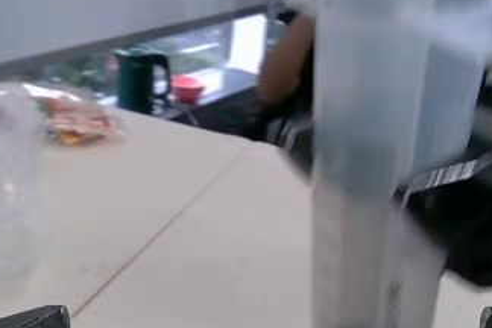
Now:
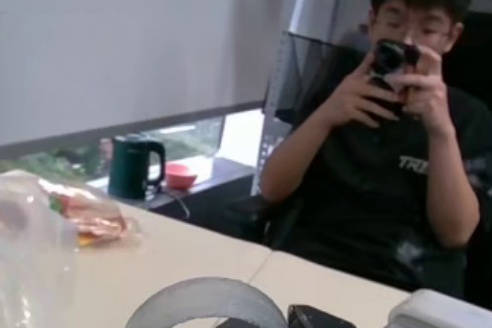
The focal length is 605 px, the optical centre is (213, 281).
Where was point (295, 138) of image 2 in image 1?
[287, 37]
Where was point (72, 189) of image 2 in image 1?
[56, 91]
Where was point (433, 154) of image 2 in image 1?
hidden
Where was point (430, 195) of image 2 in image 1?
hidden
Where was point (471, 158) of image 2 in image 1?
hidden
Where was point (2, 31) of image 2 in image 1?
out of view
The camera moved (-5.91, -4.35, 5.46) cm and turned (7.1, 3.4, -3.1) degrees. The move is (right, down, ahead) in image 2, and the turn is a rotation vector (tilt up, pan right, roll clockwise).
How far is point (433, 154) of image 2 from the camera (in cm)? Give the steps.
Match in image 1: hidden, so can't triangulate
Depth ≈ 103.6 cm
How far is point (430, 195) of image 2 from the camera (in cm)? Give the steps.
Match in image 1: hidden, so can't triangulate
Depth ≈ 106.8 cm
